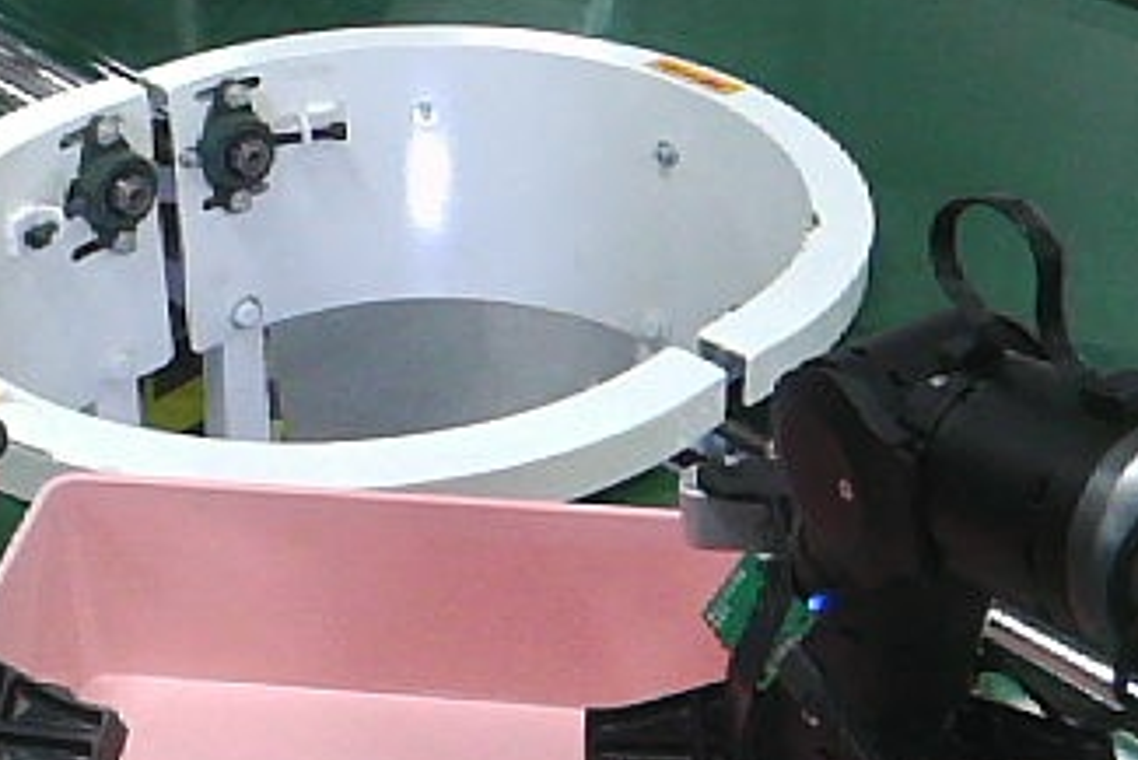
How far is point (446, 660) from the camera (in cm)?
73.6
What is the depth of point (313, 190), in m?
1.381
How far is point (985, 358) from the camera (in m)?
0.411
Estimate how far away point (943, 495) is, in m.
0.397
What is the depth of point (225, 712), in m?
0.737
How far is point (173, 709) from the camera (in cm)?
74.1
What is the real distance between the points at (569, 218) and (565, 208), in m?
0.009
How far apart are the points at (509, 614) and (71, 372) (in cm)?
63.0
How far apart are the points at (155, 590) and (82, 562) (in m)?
0.034
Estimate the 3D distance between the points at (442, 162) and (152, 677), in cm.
69.6
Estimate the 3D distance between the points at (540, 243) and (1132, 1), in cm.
59.8
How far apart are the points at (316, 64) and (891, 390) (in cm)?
96.3
